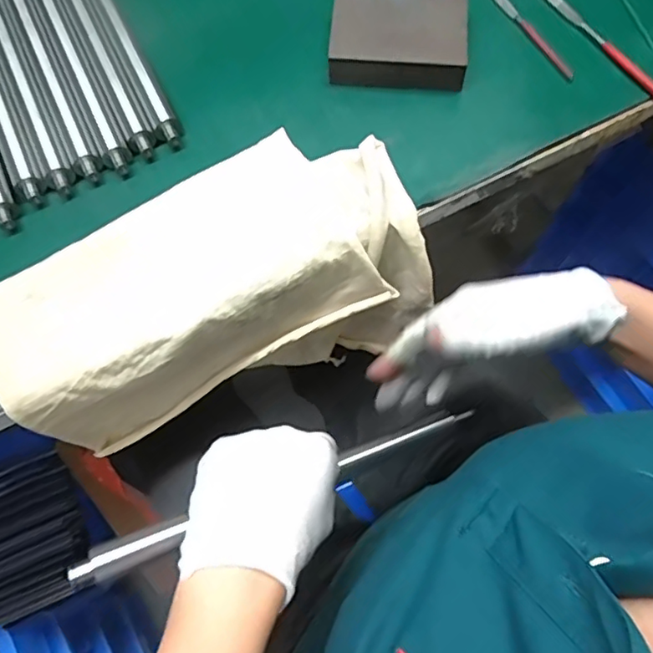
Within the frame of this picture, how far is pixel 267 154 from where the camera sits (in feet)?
1.289

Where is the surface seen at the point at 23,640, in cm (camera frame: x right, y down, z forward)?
(-33.3, 34.7, 64.2)

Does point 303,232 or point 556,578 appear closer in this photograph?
point 556,578

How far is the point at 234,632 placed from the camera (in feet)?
0.875

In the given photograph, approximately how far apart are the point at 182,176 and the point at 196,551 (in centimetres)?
25.8

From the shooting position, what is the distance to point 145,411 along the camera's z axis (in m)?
0.413

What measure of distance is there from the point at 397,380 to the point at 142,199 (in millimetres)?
223

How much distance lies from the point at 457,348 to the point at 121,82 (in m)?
0.302

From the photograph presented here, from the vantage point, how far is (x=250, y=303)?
0.368 metres

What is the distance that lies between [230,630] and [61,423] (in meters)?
0.183

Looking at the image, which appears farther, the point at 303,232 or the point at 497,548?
the point at 303,232

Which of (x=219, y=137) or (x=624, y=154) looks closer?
(x=219, y=137)

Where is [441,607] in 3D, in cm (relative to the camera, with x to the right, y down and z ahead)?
(4.6, 11.1, 22.4)

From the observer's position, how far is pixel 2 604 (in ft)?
2.993

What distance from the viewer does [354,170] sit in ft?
1.243

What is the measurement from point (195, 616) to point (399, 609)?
0.099m

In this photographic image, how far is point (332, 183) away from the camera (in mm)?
379

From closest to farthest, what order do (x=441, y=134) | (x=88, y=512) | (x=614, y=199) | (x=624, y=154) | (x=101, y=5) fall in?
(x=441, y=134) < (x=101, y=5) < (x=624, y=154) < (x=614, y=199) < (x=88, y=512)

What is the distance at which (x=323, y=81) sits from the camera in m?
0.430

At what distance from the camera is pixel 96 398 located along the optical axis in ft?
1.196

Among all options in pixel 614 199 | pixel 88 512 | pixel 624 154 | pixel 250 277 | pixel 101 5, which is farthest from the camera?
pixel 88 512

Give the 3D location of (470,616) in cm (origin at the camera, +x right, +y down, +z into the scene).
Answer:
(5.5, 11.0, 21.6)

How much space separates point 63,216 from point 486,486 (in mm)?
333
